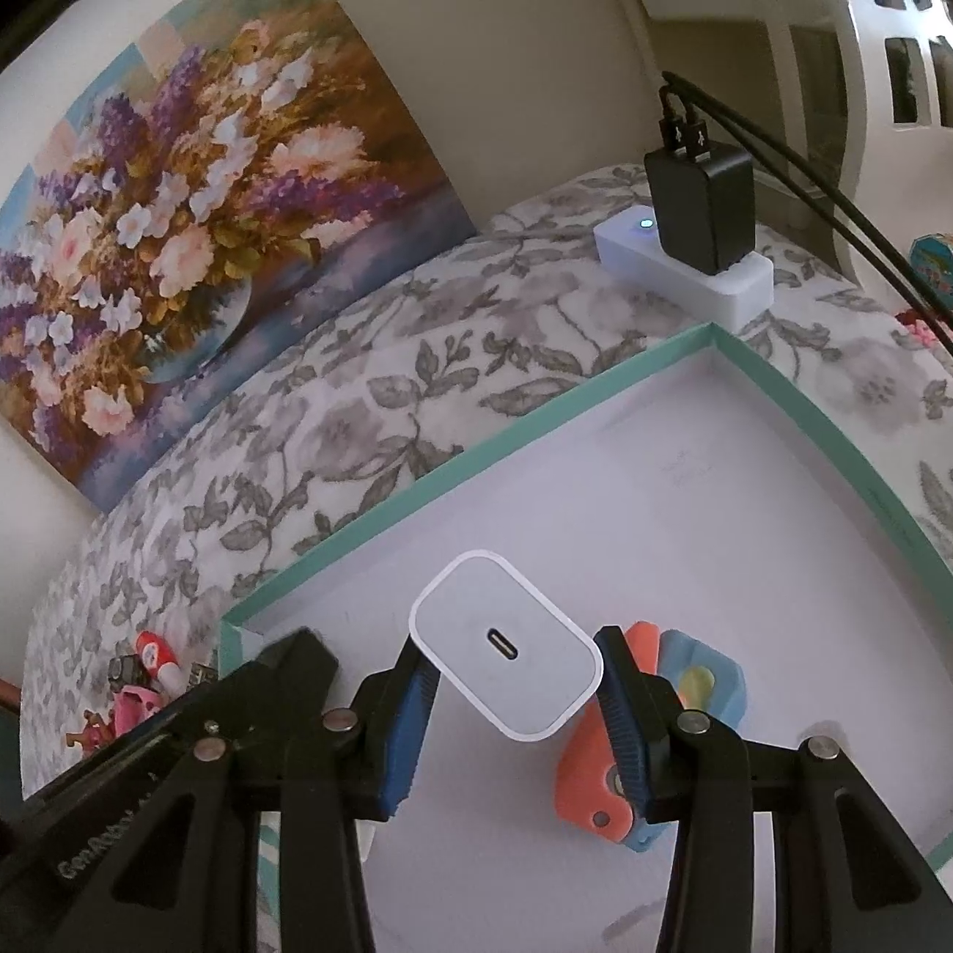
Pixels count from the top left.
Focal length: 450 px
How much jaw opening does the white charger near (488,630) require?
~27mm
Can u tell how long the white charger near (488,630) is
~42mm
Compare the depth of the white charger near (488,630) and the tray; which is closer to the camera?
The white charger
